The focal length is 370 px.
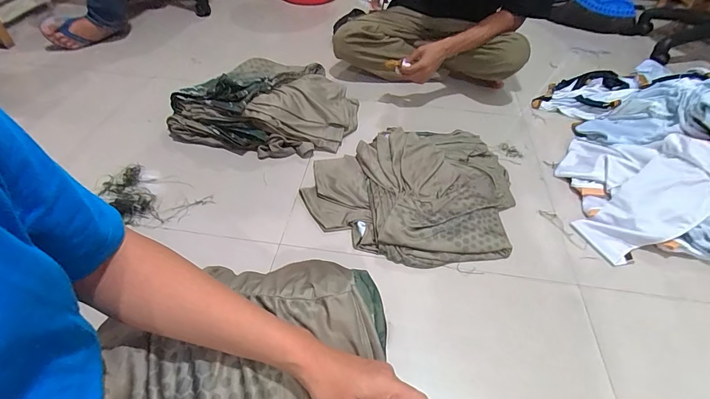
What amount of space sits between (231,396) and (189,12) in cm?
155.8

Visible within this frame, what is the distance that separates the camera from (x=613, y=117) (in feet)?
3.40

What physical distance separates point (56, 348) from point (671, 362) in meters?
0.86

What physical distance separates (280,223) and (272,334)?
1.364 ft

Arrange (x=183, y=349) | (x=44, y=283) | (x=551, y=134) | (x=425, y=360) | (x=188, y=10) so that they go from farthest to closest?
(x=188, y=10), (x=551, y=134), (x=425, y=360), (x=183, y=349), (x=44, y=283)

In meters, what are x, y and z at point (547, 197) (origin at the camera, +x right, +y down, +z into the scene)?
(0.456, -0.005, 0.868)

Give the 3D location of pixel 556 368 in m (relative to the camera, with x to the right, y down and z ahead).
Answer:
(0.335, 0.281, 0.609)

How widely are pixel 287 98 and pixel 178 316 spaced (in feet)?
2.28

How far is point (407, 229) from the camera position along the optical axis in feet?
2.40

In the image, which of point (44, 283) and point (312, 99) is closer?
point (44, 283)

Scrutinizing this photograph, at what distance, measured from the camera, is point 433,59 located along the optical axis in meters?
1.04

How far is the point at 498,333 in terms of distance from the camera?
642mm

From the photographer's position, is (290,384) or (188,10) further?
(188,10)

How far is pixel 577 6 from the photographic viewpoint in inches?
63.27

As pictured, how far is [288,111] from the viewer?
3.083 feet

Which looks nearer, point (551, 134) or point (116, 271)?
point (116, 271)

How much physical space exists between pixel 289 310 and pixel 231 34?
1.47 meters

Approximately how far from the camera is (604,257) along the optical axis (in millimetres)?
753

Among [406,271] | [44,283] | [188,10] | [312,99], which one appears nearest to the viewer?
[44,283]

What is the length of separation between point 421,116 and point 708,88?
70.2 cm

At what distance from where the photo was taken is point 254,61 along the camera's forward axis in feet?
3.63

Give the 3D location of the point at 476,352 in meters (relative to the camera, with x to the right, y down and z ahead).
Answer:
(0.206, 0.260, 0.622)

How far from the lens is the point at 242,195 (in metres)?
0.85
